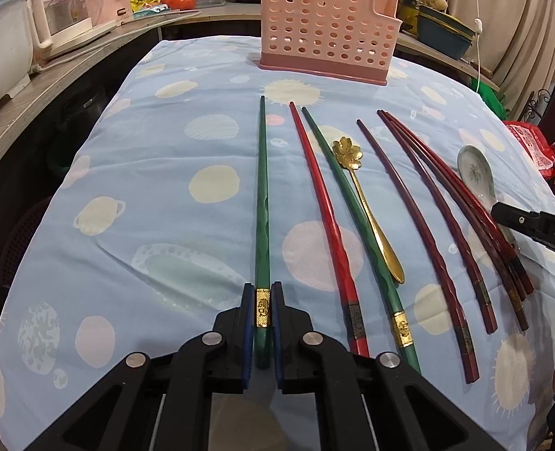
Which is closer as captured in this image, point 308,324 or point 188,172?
point 308,324

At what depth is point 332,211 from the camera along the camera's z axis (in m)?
0.157

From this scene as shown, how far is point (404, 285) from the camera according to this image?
13.3cm

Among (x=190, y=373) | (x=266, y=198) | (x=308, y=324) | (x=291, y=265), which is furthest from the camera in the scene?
(x=266, y=198)

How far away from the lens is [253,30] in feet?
1.723

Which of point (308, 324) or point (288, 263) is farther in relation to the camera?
point (288, 263)

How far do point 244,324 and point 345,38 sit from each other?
33.6 cm

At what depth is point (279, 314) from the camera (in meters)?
0.094

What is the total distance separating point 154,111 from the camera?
0.222 meters

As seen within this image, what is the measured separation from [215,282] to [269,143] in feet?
0.397

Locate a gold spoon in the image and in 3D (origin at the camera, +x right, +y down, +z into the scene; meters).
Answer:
(364, 202), at (0.061, -0.016, 0.166)

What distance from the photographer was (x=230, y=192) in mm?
162

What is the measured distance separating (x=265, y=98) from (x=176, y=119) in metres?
0.094

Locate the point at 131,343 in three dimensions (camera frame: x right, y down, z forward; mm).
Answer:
(-75, 61, 103)

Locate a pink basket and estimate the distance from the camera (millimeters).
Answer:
[328,31], 239 millimeters

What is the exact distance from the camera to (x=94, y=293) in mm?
115

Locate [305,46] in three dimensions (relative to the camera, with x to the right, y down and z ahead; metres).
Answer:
(0.039, -0.231, 0.261)

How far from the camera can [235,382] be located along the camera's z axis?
6.2 centimetres

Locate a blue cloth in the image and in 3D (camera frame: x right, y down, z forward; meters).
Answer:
(149, 214), at (-0.084, -0.007, 0.148)

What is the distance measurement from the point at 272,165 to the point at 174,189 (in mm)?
73

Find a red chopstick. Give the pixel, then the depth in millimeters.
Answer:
(329, 222), 152 millimeters

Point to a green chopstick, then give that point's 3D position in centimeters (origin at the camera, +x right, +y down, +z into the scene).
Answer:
(263,214), at (-0.9, -0.7, 15.1)
